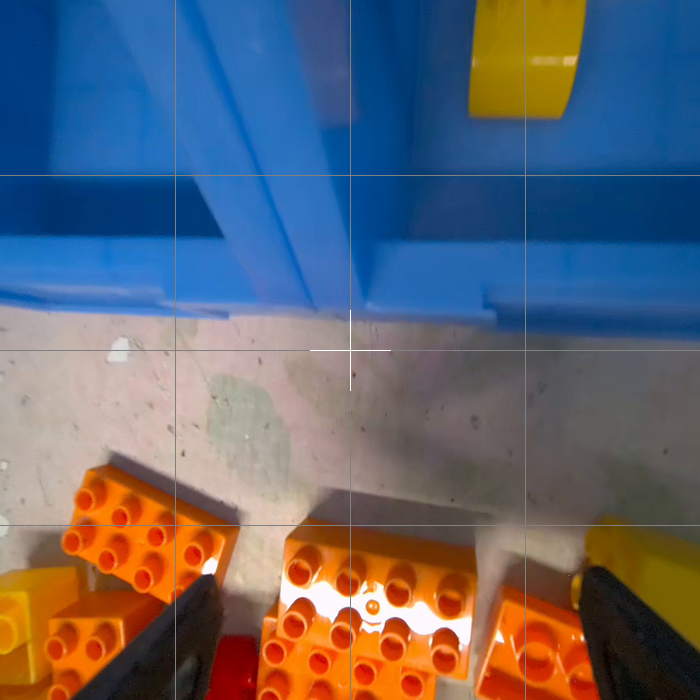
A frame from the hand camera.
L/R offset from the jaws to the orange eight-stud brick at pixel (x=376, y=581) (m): left: 0.006
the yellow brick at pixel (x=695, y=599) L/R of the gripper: right
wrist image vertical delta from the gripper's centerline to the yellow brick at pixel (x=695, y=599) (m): down: 0.012
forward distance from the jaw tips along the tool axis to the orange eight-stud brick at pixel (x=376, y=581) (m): 0.023
